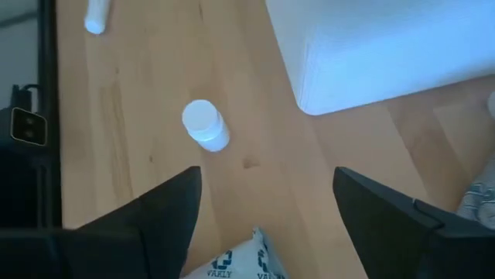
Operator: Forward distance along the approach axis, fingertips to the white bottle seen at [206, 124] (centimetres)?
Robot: 13.6 cm
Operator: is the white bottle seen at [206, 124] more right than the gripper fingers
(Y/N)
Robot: N
